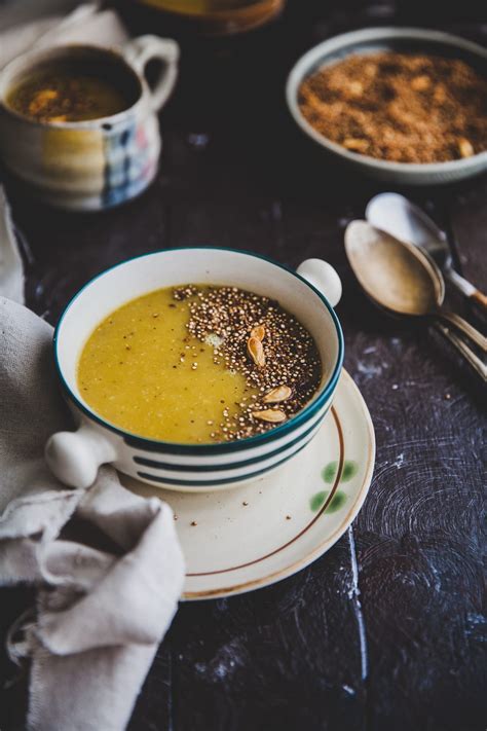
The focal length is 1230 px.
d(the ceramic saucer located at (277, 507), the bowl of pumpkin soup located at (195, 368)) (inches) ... 3
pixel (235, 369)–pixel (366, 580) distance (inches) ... 4
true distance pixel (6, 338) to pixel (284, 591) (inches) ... 7
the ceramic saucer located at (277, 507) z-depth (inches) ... 21
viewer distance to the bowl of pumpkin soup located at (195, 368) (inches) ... 22
